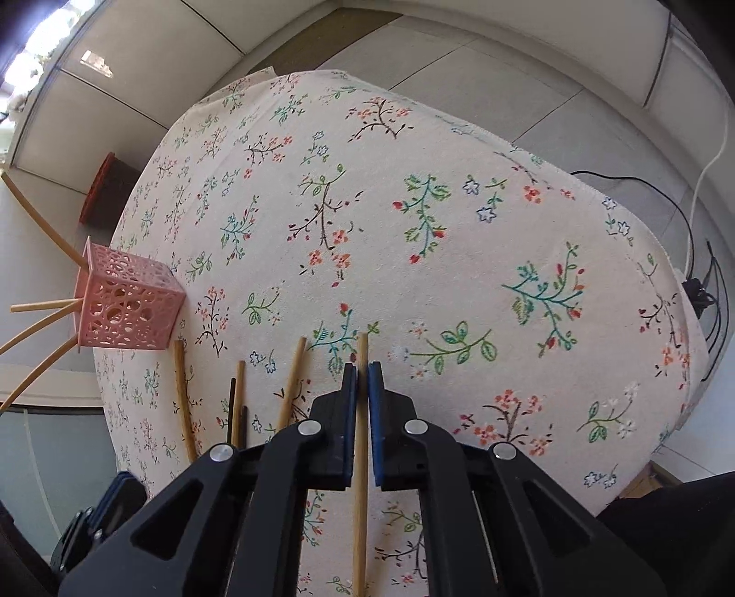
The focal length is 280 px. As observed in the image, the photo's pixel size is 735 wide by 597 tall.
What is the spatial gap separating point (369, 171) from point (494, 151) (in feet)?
0.26

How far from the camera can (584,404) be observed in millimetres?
101

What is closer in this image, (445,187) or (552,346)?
(552,346)

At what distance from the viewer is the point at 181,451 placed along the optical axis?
0.21 meters

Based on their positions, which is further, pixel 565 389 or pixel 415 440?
pixel 565 389

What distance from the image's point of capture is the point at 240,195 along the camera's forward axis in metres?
0.21

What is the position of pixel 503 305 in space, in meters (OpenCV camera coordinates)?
(0.068, 0.001, 0.126)

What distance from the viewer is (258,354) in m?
0.18

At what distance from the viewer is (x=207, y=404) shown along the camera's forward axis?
19.7cm

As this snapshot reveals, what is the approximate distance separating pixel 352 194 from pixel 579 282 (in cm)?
14.1

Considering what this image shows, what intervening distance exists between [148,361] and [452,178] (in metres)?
0.34

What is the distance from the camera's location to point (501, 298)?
12.7 centimetres

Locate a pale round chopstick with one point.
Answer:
(361,436)

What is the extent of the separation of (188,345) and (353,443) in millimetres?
206

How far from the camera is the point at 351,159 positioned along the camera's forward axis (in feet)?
0.57

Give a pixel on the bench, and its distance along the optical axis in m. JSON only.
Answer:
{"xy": [459, 257], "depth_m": 0.138}

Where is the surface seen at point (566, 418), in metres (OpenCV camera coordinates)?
(0.100, 0.056, 0.104)

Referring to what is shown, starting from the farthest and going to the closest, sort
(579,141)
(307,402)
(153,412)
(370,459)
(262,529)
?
(579,141) → (153,412) → (307,402) → (370,459) → (262,529)

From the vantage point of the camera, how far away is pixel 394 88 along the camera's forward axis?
48.9 centimetres
